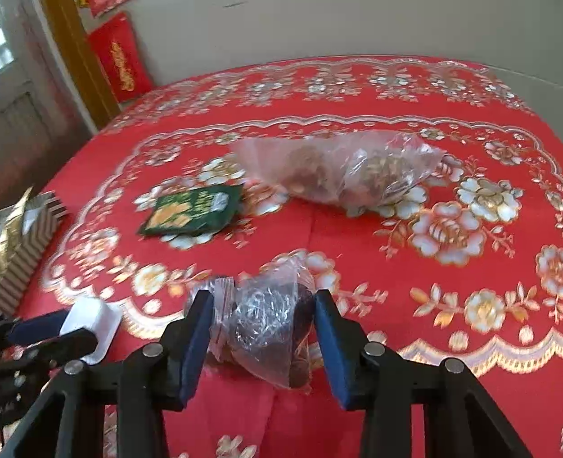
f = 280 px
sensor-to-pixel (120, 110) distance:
708 millimeters
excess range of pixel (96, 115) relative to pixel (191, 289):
455 millimeters
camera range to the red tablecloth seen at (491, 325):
123 millimeters
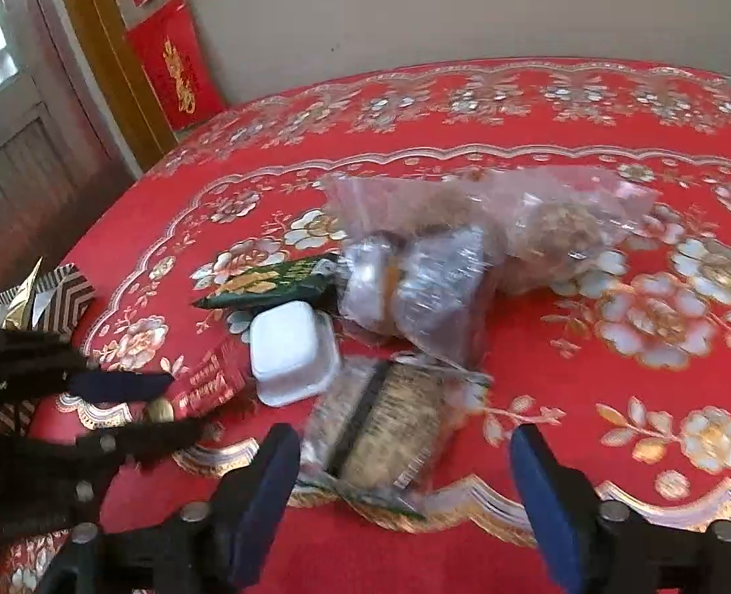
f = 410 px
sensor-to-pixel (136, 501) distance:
164 millimeters
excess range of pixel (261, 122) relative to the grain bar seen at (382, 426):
385 millimeters
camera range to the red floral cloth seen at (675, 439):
116 millimeters
